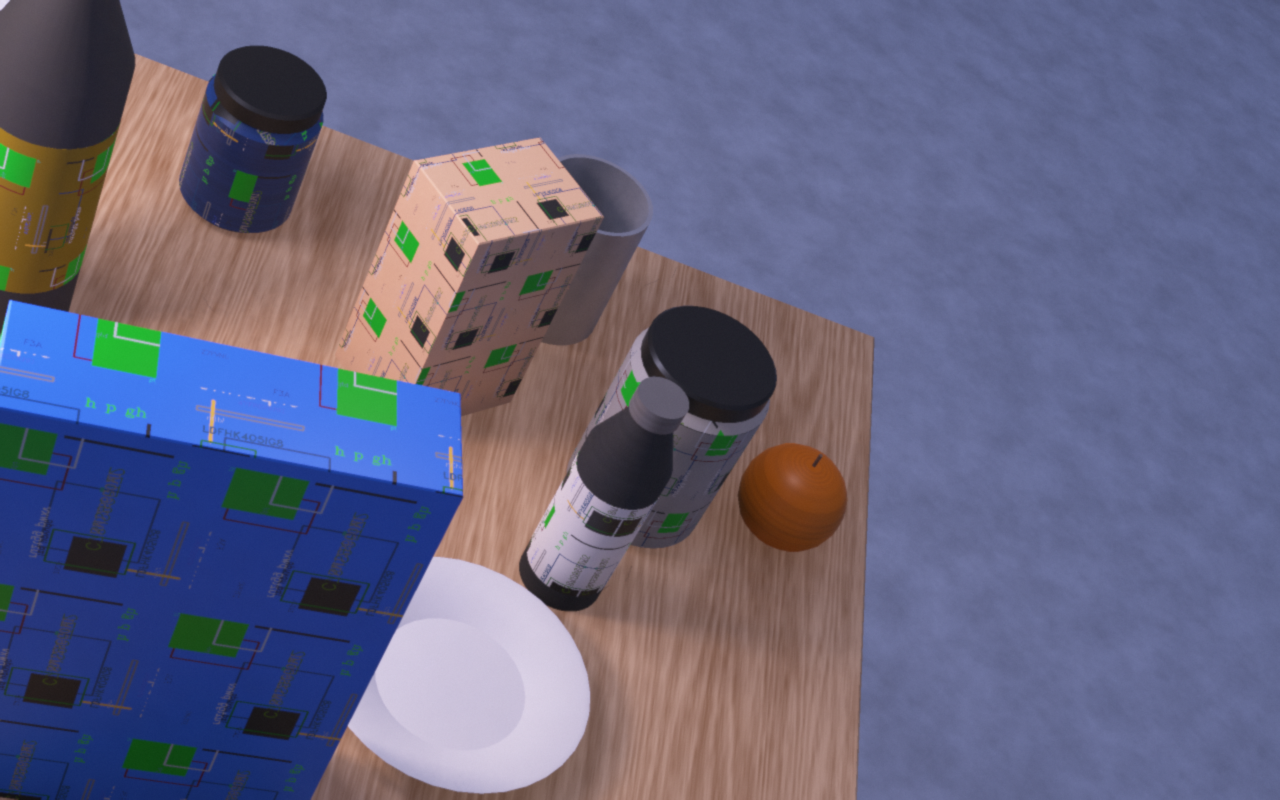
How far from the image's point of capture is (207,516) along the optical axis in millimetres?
840

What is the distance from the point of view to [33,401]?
0.79 m

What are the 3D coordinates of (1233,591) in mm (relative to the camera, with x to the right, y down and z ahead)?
(706, 228, 2440)

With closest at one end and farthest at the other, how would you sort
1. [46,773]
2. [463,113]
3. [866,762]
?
[46,773] → [866,762] → [463,113]

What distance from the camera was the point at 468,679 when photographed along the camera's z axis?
112.8cm

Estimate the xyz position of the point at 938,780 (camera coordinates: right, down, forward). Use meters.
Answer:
(0.300, 0.383, 2.062)

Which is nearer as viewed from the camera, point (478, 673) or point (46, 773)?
point (46, 773)

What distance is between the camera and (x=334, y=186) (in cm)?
136.3

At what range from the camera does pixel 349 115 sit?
240.6 cm

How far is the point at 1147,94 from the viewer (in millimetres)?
3171

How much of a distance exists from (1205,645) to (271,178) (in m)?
1.46

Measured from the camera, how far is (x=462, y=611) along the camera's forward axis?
3.788 feet

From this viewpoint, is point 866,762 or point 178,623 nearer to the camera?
point 178,623

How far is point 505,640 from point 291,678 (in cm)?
24.1

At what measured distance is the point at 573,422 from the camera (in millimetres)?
1300

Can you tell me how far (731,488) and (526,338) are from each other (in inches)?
6.93

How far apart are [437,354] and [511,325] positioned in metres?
0.05
